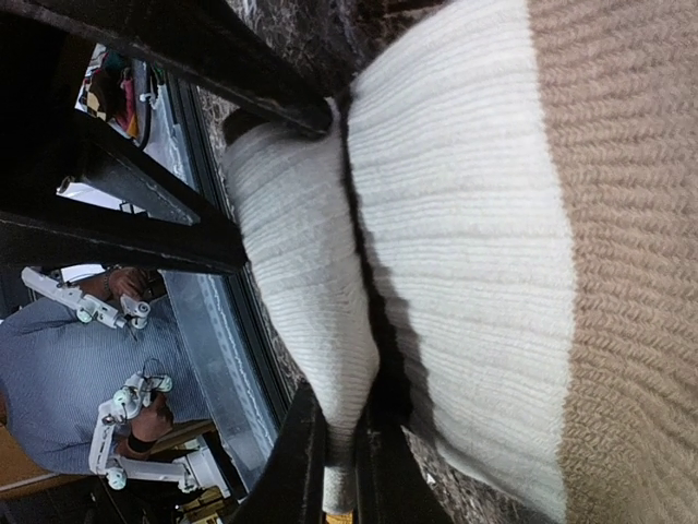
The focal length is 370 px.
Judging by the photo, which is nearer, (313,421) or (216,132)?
(313,421)

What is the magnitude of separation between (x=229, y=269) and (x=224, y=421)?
0.452 m

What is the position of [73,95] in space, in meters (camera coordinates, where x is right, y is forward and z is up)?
(-0.085, 0.091, 0.054)

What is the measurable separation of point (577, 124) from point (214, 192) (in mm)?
193

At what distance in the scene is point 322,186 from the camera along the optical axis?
0.071 meters

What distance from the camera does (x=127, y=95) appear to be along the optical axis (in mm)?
463

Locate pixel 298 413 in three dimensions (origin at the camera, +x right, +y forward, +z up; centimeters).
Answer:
(-0.7, 6.3, -2.7)

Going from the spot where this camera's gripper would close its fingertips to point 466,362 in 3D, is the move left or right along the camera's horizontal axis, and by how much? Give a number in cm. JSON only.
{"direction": "right", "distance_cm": 2.0}

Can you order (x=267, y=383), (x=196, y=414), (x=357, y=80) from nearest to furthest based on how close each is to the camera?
(x=357, y=80)
(x=267, y=383)
(x=196, y=414)

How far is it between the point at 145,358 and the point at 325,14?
90.2 cm

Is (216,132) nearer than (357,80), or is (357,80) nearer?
(357,80)

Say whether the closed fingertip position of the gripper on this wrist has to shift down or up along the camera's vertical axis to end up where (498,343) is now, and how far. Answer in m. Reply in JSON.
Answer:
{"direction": "up", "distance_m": 0.018}

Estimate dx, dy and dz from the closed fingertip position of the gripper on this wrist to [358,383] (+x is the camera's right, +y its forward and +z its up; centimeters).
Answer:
(0.3, -1.1, 0.7)

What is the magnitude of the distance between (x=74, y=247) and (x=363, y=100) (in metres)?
0.067

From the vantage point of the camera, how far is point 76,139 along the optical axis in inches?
3.40

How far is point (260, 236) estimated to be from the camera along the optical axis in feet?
0.248

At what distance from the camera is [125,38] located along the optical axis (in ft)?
0.139

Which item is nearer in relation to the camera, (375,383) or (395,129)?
(395,129)

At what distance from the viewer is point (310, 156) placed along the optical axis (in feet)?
0.232

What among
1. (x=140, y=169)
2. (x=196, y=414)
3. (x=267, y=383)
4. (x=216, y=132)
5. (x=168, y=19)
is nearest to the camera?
(x=168, y=19)

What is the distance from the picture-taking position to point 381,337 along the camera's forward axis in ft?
0.262

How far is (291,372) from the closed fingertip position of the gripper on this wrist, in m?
0.093

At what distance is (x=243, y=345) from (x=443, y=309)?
7.46 inches

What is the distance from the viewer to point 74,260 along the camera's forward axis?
0.069 metres

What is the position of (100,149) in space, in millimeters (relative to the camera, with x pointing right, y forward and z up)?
(-67, 88, 32)

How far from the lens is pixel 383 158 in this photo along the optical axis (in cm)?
6.4

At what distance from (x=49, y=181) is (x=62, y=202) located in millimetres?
30
